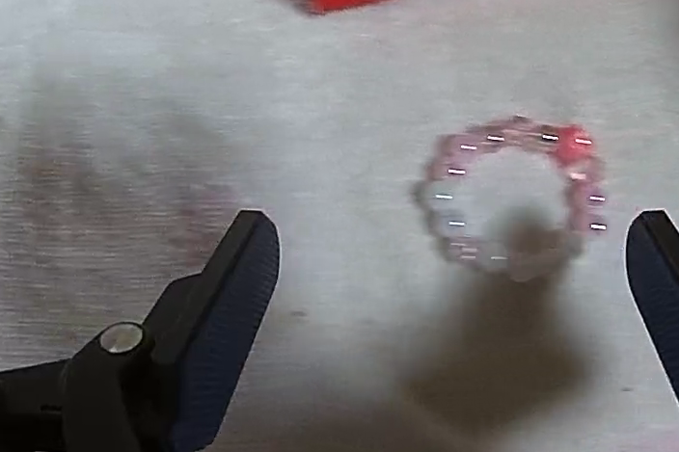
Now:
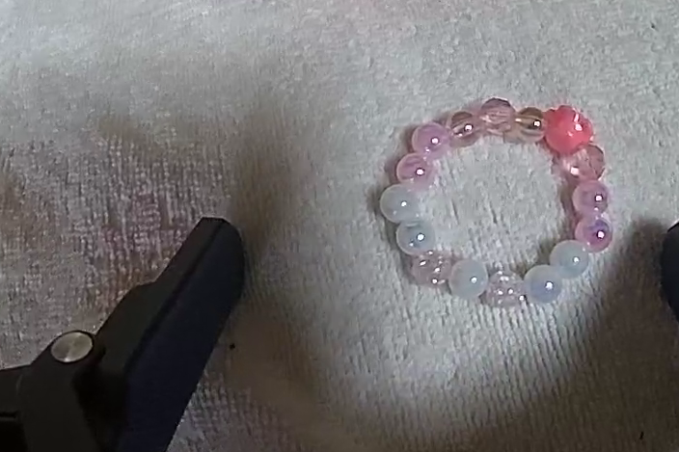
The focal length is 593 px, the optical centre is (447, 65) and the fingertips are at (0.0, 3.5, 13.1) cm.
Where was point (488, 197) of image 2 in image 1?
[509, 194]
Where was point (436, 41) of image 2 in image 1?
[468, 66]
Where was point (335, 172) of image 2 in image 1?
[385, 169]
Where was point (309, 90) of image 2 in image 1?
[362, 101]
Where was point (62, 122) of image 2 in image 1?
[135, 119]
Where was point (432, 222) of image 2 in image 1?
[464, 212]
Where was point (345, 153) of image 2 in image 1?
[394, 155]
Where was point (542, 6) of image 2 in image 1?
[555, 40]
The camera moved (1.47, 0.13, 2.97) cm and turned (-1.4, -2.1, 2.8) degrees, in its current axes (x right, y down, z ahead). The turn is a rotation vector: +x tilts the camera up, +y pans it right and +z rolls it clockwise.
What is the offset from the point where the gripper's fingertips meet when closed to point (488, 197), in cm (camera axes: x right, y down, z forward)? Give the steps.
Same point in image 1: (509, 194)
Lens distortion: small
With the camera's turn undone = (509, 194) rotated by (1.4, 2.1, -2.8) degrees = (537, 176)
Shift in x = 537 - 488 = 49 px
Pixels from centre = 537 - 447 = 90 px
Depth = (focal length · move right - pixels from centre · move ahead) / shift = (593 · 1.47 - 90 · 2.97) / 49 = (871.71 - 267.3) / 49 = 604.41 / 49 = 12.3 cm
Right of the camera = (x - centre x) · depth / focal length = (488 - 447) · 12.3 / 593 = 0.9 cm
Down from the camera = (y - centre y) · depth / focal length = (197 - 65) · 12.3 / 593 = 2.7 cm
Offset = (right, down, depth) - fingertips = (0.9, 2.7, 12.3) - (0.0, 3.5, 13.1) = (0.9, -0.8, -0.8) cm
Would the fingertips close on that exact spot? yes
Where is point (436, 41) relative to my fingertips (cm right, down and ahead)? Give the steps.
Same point in image 1: (468, 66)
Lens distortion: small
With the camera's turn undone = (468, 66) rotated by (1.4, 2.1, -2.8) degrees = (489, 50)
Shift in x = 489 - 436 = 53 px
Pixels from centre = 489 - 447 = 42 px
Depth = (focal length · move right - pixels from centre · move ahead) / shift = (593 · 1.47 - 42 · 2.97) / 53 = (871.71 - 124.74) / 53 = 746.97 / 53 = 14.1 cm
Right of the camera = (x - centre x) · depth / focal length = (436 - 447) · 14.1 / 593 = -0.3 cm
Down from the camera = (y - centre y) · depth / focal length = (41 - 65) · 14.1 / 593 = -0.6 cm
Offset = (right, down, depth) - fingertips = (-0.3, -0.6, 14.1) - (0.0, 3.5, 13.1) = (-0.3, -4.1, 1.0) cm
Would the fingertips close on that exact spot? no
